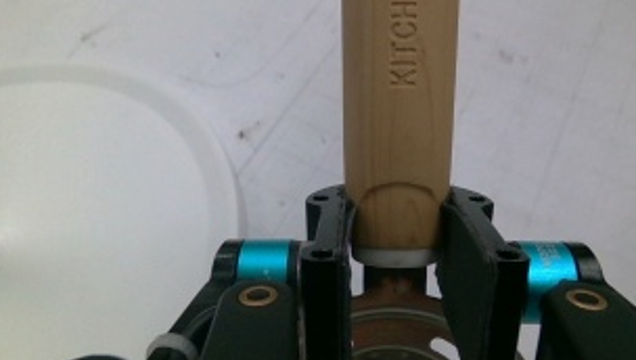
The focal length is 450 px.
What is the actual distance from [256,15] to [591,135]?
7.63 inches

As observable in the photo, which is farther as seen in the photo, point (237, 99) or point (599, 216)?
point (237, 99)

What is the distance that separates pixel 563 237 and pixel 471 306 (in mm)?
131

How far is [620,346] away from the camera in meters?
0.06

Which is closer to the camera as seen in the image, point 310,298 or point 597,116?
point 310,298

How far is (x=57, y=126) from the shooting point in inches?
8.48

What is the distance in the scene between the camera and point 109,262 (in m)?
0.17

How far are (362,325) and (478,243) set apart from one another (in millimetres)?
30

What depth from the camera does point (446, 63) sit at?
0.301 ft

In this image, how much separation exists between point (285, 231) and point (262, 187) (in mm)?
25

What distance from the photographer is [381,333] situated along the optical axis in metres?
0.09

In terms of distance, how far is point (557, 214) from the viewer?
0.623 feet

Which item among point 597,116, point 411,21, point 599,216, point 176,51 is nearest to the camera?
point 411,21

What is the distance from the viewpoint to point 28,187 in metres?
0.20

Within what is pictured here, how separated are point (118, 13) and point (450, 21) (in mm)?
245

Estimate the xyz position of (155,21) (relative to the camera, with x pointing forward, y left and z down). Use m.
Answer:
(0.273, 0.093, -0.091)

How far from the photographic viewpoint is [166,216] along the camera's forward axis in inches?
7.31

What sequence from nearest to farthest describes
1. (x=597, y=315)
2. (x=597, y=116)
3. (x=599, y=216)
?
(x=597, y=315) < (x=599, y=216) < (x=597, y=116)

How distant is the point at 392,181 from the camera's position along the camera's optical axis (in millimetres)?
97

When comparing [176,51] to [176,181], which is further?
[176,51]

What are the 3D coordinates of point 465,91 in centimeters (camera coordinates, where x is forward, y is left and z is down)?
(23.3, -7.7, -4.6)

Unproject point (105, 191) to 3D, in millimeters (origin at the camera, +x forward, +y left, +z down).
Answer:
(194, 88, 5)

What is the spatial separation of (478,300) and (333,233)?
0.091 ft
